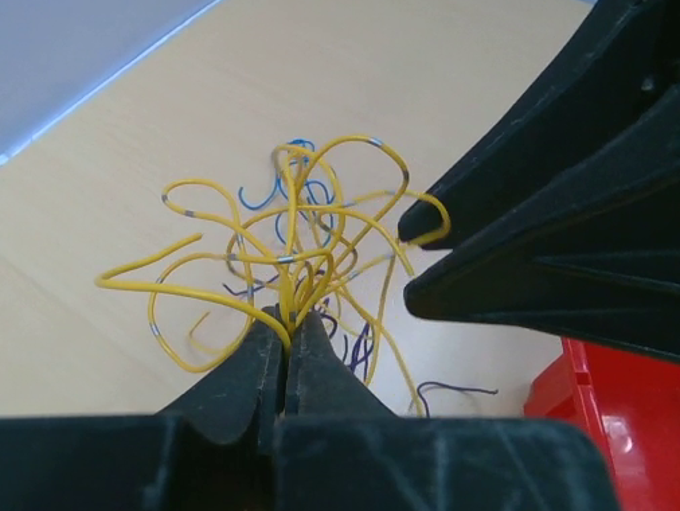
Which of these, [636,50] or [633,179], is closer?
[633,179]

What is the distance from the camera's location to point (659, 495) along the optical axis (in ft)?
1.057

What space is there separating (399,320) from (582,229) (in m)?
0.273

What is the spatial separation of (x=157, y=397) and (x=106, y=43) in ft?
1.114

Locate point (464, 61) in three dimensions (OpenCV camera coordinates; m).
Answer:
(0.125, -0.197, 0.540)

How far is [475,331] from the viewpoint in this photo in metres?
0.380

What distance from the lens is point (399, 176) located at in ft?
1.488

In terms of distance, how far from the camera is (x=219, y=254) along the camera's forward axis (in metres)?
0.397

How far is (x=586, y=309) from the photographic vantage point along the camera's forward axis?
0.442 ft

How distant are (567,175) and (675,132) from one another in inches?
0.90

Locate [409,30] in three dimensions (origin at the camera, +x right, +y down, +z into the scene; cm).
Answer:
(7.3, -23.8, 56.2)

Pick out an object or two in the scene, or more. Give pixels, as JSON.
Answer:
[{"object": "cables", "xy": [297, 246]}]

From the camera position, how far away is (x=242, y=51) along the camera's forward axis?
1.737ft

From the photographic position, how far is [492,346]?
1.230 feet

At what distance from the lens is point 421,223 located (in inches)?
6.25

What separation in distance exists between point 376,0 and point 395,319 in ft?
1.273

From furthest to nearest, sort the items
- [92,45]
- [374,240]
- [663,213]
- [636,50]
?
1. [92,45]
2. [374,240]
3. [636,50]
4. [663,213]

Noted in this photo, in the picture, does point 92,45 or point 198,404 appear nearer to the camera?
point 198,404
